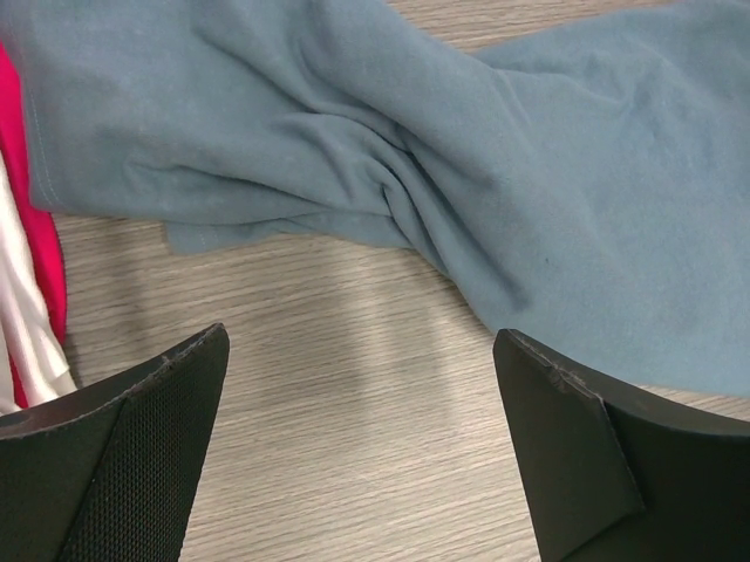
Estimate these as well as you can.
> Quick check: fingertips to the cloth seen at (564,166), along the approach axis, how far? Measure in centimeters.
Approximately 12.7 cm
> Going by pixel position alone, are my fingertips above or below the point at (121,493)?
Above
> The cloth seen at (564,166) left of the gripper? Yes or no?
No
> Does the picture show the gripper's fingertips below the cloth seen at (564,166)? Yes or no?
Yes
